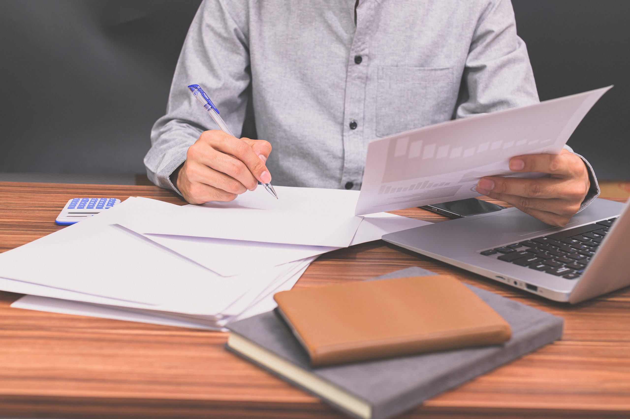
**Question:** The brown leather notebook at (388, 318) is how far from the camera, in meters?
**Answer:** ~0.459 m

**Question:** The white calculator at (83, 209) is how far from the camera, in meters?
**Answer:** ~0.786 m

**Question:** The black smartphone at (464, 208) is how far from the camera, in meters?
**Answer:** ~0.813 m

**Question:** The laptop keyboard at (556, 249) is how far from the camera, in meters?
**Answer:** ~0.640 m

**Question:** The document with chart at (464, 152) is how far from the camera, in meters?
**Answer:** ~0.628 m

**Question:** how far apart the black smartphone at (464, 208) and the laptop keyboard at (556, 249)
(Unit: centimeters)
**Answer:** ~18.7 cm

